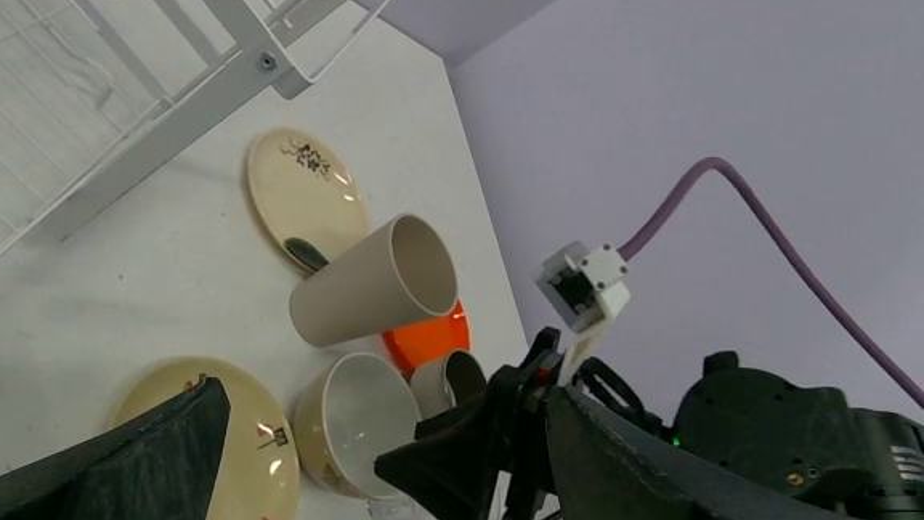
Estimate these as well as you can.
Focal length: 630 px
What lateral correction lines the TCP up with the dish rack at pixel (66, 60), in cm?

Left: 24.4 cm

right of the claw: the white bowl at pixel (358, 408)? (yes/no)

No

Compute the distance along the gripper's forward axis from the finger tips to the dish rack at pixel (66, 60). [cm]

About 34.2 cm

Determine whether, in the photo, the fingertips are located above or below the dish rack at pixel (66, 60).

Below

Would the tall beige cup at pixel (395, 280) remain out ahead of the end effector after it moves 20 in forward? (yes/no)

No

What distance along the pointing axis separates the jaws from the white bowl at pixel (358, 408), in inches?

About 8.4 in

